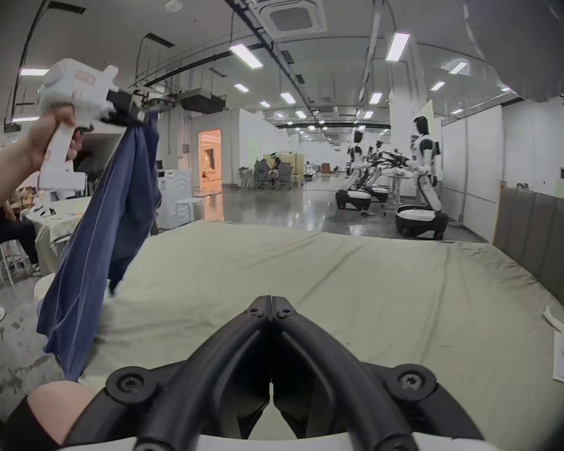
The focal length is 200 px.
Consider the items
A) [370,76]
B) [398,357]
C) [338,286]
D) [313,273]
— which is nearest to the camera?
[398,357]

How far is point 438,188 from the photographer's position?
11.678 ft

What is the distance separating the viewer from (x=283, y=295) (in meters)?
0.568

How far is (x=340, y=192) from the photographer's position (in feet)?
13.045

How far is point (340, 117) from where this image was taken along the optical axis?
790.5cm

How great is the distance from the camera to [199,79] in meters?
6.500

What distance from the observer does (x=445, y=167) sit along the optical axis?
3150mm

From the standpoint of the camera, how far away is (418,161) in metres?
2.194

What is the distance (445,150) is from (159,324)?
4818mm

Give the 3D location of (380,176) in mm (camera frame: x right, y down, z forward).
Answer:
(2651, -1271, 5005)

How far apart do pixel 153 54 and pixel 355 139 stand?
23.177ft

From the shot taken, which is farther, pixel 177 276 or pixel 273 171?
pixel 273 171

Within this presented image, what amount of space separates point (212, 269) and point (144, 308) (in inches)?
11.58

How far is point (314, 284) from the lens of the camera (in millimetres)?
627

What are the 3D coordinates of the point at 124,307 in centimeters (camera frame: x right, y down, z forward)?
(-43.5, 24.1, 43.2)

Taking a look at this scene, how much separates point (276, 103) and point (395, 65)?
5037 mm

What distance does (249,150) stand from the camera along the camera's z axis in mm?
7732

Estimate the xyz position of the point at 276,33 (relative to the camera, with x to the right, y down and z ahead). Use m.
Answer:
(-0.037, -3.378, 2.540)

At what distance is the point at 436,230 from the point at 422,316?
232.9 cm

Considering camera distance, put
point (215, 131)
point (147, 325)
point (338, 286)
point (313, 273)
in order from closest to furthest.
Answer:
point (147, 325)
point (338, 286)
point (313, 273)
point (215, 131)

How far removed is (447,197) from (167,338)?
14.819 feet

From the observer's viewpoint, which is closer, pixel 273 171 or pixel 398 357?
pixel 398 357

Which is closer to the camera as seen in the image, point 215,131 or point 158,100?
point 158,100
